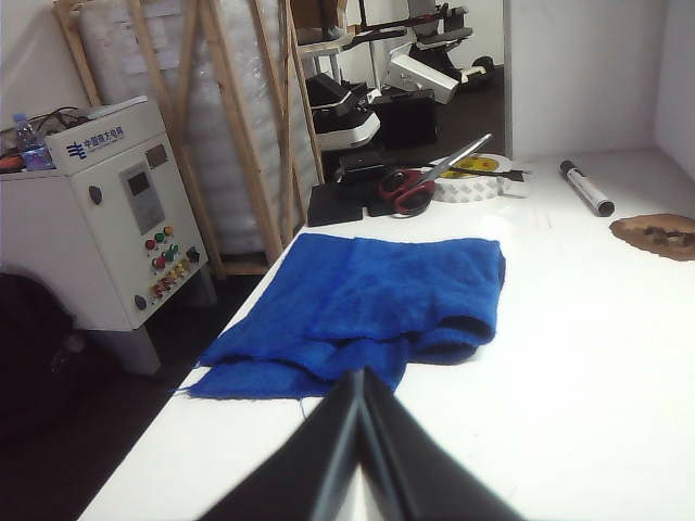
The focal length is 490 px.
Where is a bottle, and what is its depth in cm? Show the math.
Position in the image: (33, 147)
Edge pixels: (18, 114), (41, 170)
Apparent size = sqrt((41 - 18)^2 + (170 - 114)^2) = 61 px
True size ≈ 18.5 cm
Distance = focal length * true size / apparent size = 490 * 18.5 / 61 = 148.6 cm
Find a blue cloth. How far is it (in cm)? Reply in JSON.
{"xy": [349, 304], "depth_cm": 40.6}
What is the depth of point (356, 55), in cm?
487.2
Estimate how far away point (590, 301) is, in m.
0.40
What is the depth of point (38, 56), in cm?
193.9
